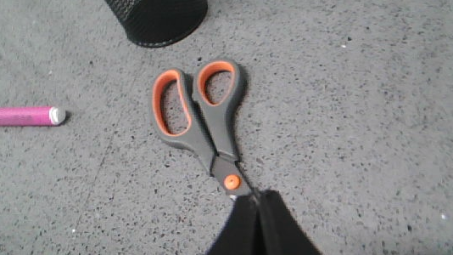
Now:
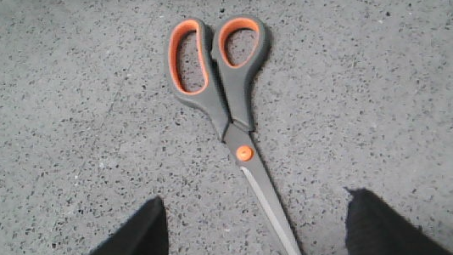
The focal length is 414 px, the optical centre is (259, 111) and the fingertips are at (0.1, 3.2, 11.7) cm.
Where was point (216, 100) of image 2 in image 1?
[201, 137]
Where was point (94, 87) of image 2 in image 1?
[86, 144]
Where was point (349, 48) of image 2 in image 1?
[319, 73]
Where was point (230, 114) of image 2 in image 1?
[215, 148]
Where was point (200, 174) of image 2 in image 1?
[193, 209]
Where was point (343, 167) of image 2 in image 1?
[328, 181]
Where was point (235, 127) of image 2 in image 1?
[221, 159]
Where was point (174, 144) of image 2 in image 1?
[165, 185]
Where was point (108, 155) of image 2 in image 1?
[103, 205]
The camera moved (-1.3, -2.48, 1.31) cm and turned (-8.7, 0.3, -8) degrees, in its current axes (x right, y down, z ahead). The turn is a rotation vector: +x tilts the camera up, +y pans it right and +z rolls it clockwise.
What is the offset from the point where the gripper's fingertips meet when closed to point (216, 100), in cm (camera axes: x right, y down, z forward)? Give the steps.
Match in image 1: (201, 137)
Lens distortion: small
Corrected for the turn = (201, 137) rotated by (8.7, -0.3, 8) degrees = (200, 66)
Parallax in y = 66 - 100 = -34 px
Pixels from centre = 66 - 111 = -45 px
Depth = (focal length · move down - pixels from centre · move ahead) / parallax = (414 · (-2.48) - (-45) · 1.31) / (-34) = (-1026.72 - (-58.95)) / (-34) = -967.77 / (-34) = 28.5 cm
Right of the camera = (x - centre x) · depth / focal length = (216 - 259) · 28.5 / 414 = -3.0 cm
Down from the camera = (y - centre y) · depth / focal length = (100 - 111) · 28.5 / 414 = -0.8 cm
Offset = (right, down, depth) - fingertips = (-3.0, -0.8, 28.5) - (0.1, 3.2, 11.7) = (-3.1, -4.0, 16.8) cm
If I closed now, would that point be between the fingertips? no
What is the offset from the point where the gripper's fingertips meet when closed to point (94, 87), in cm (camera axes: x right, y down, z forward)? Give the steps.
Match in image 1: (86, 144)
Lens distortion: small
Corrected for the turn = (86, 144) rotated by (8.7, -0.3, 8) degrees = (84, 56)
Parallax in y = 56 - 87 = -31 px
Pixels from centre = 56 - 111 = -55 px
Depth = (focal length · move down - pixels from centre · move ahead) / parallax = (414 · (-2.48) - (-55) · 1.31) / (-31) = (-1026.72 - (-72.05)) / (-31) = -954.67 / (-31) = 30.8 cm
Right of the camera = (x - centre x) · depth / focal length = (94 - 259) · 30.8 / 414 = -12.3 cm
Down from the camera = (y - centre y) · depth / focal length = (87 - 111) · 30.8 / 414 = -1.8 cm
Offset = (right, down, depth) - fingertips = (-12.3, -1.8, 30.8) - (0.1, 3.2, 11.7) = (-12.4, -5.0, 19.1) cm
If I closed now, would that point be between the fingertips? no
